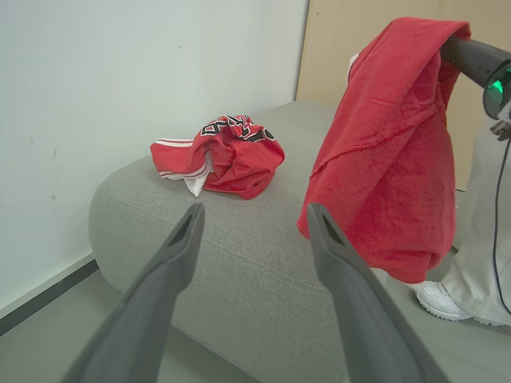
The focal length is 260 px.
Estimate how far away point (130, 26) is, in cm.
58.0
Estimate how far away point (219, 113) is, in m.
0.989
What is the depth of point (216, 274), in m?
0.395
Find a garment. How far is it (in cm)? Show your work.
Pixel: (382, 176)
Edges: (332, 123), (452, 157)
Apparent size = √((452 − 332)² + (157 − 123)²) = 125 px
Actual size ≈ 11.9 cm
Depth = focal length × actual size ÷ apparent size = 260 × 11.9 ÷ 125 = 24.8 cm
